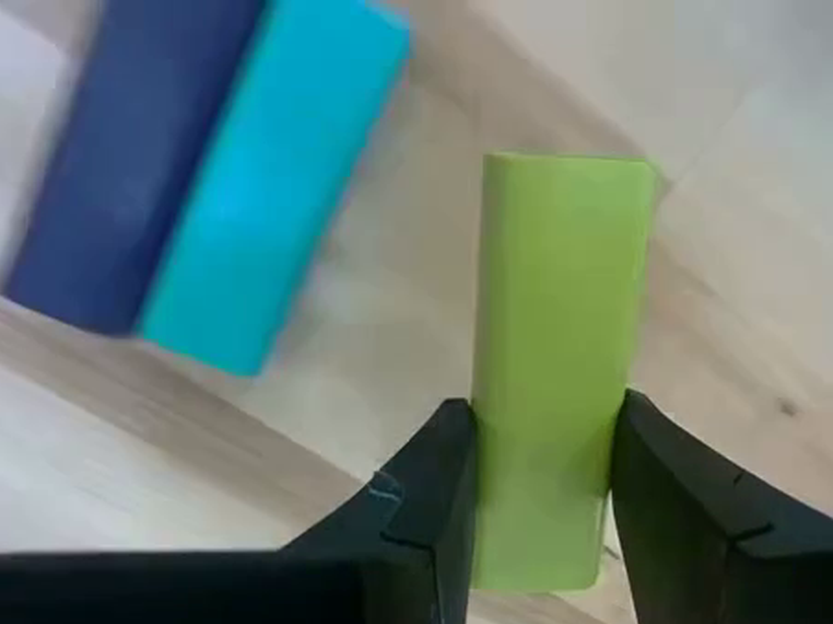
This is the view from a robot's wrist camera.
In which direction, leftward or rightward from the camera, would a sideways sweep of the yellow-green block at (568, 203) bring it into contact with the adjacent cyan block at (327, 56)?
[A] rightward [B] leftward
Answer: [B]
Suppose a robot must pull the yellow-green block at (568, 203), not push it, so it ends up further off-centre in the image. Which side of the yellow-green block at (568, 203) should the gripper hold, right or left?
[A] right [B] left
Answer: [A]
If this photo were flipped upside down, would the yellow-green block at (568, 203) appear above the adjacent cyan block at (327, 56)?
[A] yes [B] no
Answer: [A]
